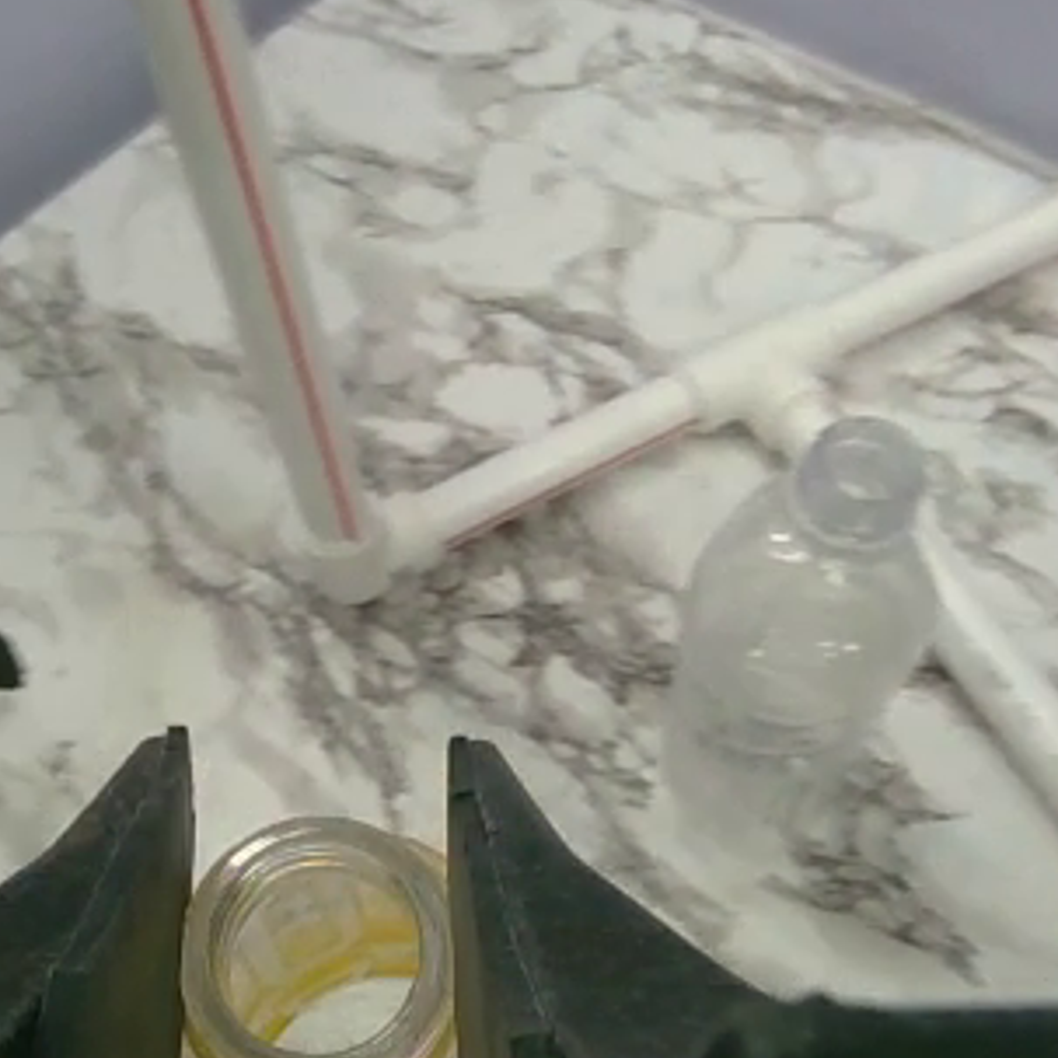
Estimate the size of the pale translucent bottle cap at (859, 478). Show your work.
Actual span ~ 3.0 cm
Edges: (838, 542), (879, 419)
Apparent span = sqrt((879 - 838)**2 + (542 - 419)**2) = 130 px
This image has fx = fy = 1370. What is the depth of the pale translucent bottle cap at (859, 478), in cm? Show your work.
Distance = focal length * actual span / apparent span = 1370 * 3.0 / 130 = 31.6 cm
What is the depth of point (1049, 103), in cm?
61.0
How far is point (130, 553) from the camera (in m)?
0.581
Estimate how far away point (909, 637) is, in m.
0.343
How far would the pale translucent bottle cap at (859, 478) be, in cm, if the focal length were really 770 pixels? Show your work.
Distance = focal length * actual span / apparent span = 770 * 3.0 / 130 = 17.8 cm
